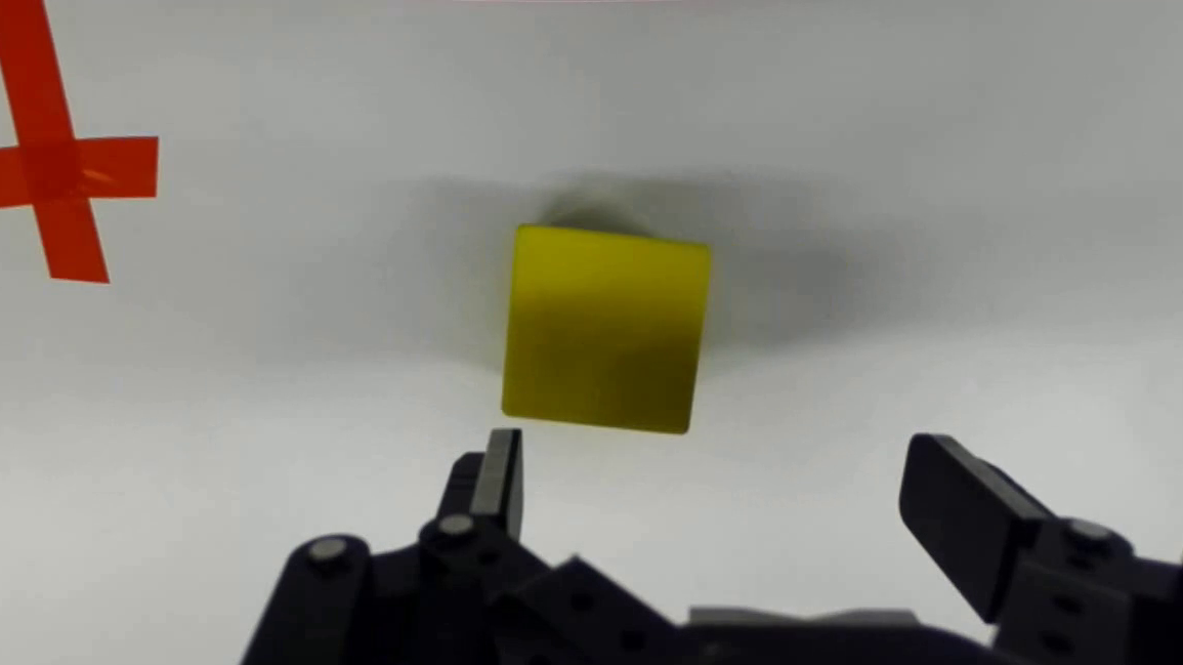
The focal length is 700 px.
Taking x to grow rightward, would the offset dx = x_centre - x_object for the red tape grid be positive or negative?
positive

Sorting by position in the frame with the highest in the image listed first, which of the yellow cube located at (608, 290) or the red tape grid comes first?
the red tape grid

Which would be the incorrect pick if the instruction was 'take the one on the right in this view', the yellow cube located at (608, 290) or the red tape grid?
the red tape grid

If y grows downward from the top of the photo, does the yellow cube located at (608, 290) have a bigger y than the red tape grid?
yes

